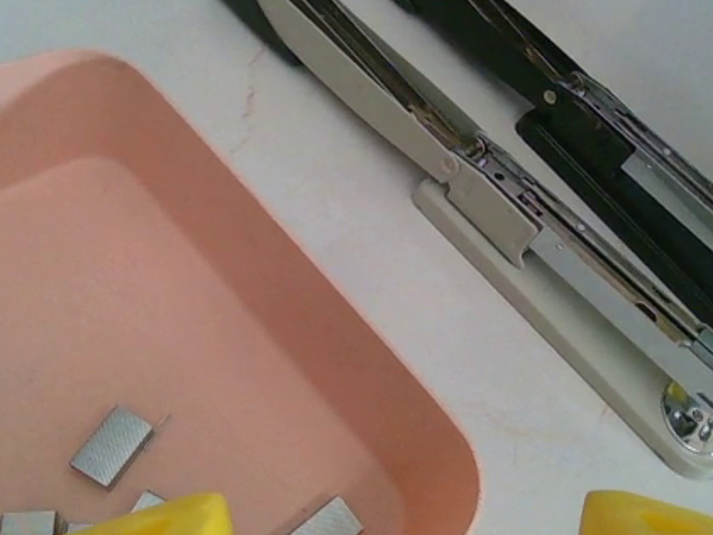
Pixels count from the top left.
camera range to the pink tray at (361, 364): 7.4 in
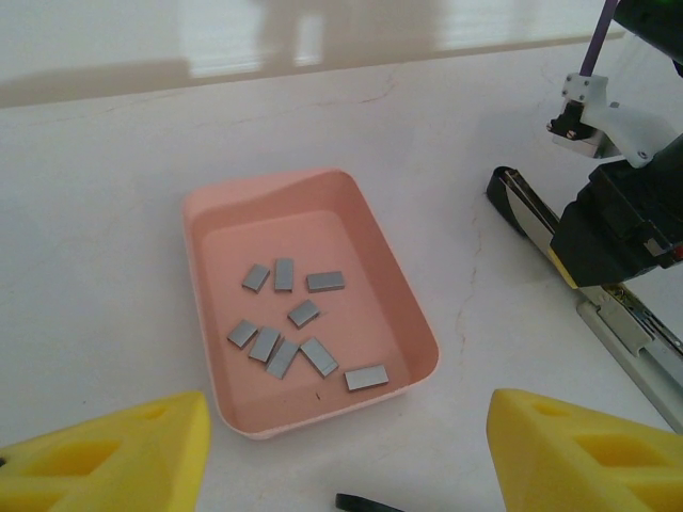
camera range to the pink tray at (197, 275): 10.9 in
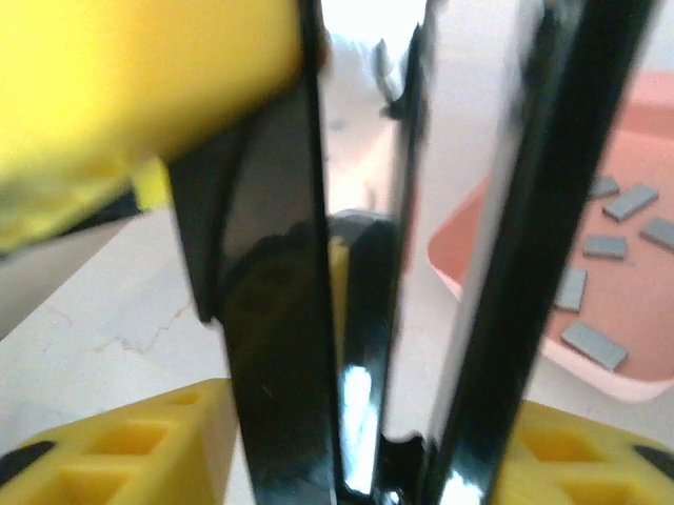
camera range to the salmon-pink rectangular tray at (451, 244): 9.8 in
